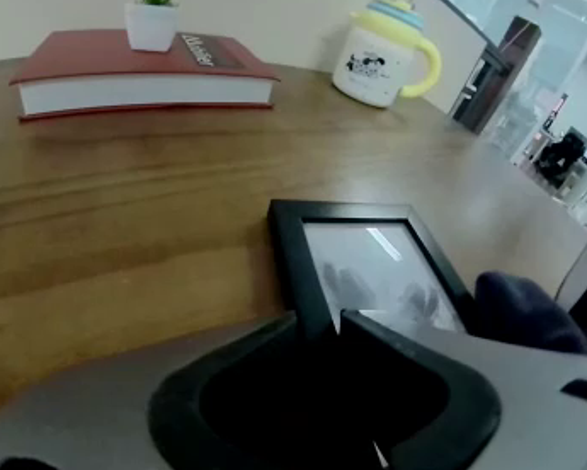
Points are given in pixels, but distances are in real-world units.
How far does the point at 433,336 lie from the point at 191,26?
0.43 m

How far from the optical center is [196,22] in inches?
11.00

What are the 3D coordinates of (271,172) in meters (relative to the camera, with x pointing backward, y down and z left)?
(-0.190, -0.047, 0.017)

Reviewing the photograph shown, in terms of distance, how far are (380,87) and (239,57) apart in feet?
0.74

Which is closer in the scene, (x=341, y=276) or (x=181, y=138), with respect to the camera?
(x=341, y=276)

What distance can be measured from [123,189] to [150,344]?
0.310 ft

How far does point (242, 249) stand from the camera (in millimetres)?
141

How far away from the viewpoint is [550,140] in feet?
9.47

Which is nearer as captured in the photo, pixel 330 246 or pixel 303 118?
pixel 330 246

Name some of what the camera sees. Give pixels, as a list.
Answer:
- glass (376, 271)

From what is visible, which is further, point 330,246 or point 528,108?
point 528,108

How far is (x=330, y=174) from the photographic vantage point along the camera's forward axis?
21.1 cm

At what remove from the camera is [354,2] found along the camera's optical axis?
340 millimetres

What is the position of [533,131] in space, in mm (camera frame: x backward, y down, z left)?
(-2379, -1246, -3185)

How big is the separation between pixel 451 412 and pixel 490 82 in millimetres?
1457

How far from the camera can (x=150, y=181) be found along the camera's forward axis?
0.495ft

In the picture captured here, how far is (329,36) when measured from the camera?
1.257 ft

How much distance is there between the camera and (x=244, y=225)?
5.95 inches
